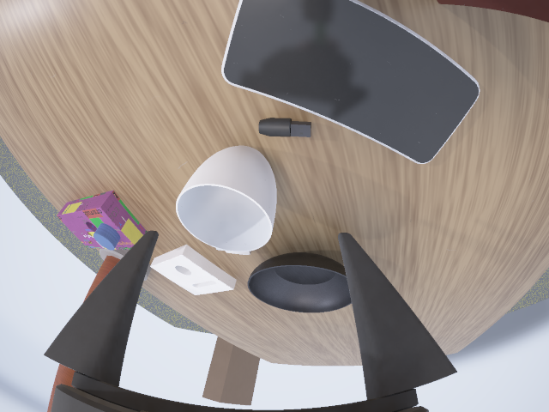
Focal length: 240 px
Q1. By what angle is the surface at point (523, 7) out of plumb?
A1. around 0°

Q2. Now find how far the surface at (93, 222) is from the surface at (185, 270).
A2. around 13.4 cm

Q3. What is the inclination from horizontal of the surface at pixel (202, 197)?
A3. around 81°

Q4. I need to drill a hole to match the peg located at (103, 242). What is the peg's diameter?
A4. around 3.0 cm

